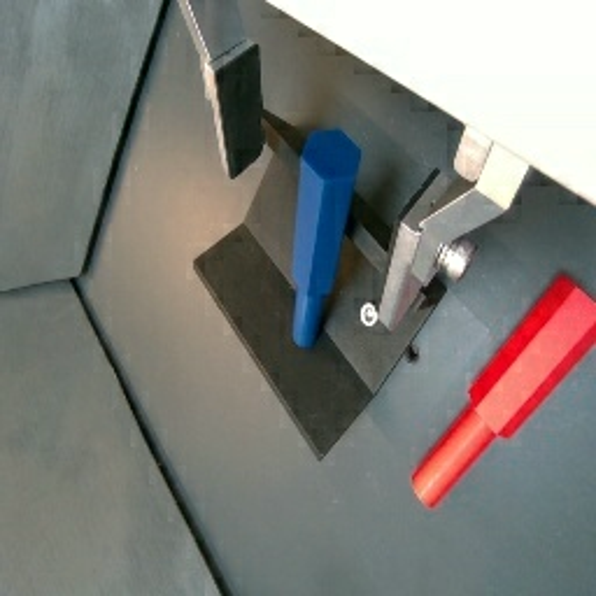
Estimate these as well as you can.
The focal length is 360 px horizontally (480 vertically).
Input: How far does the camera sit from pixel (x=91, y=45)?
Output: around 28.9 centimeters
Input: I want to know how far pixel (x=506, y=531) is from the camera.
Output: around 17.4 centimeters
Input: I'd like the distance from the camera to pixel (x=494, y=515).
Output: around 17.7 centimeters
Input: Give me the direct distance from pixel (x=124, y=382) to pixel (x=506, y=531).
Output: around 31.3 centimeters
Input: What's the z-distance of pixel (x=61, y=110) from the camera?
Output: around 30.5 centimeters
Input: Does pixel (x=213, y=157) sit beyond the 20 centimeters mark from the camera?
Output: yes
